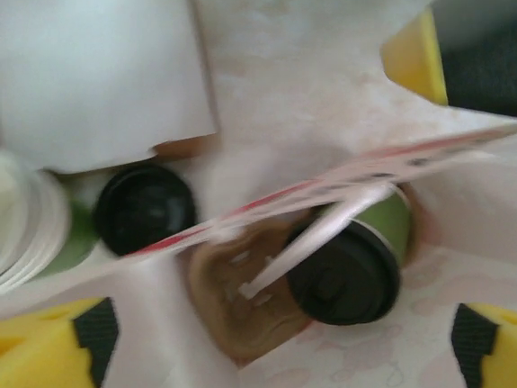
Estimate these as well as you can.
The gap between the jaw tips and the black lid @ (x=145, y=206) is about 269 mm.
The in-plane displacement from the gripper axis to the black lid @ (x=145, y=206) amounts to 130 mm left and 87 mm down.
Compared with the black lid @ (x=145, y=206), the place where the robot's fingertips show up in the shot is lower.
